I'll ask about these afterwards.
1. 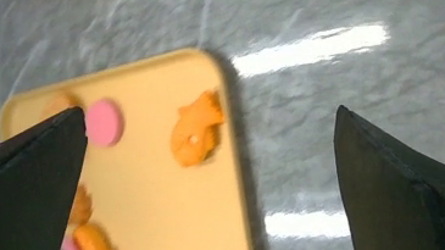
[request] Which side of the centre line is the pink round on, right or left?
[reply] Left.
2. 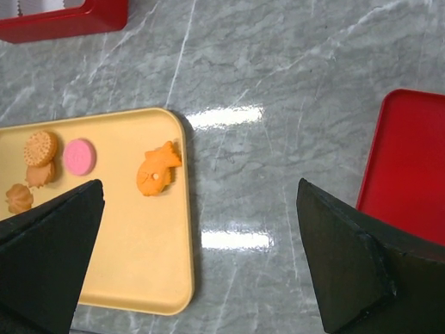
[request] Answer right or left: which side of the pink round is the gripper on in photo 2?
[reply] Right.
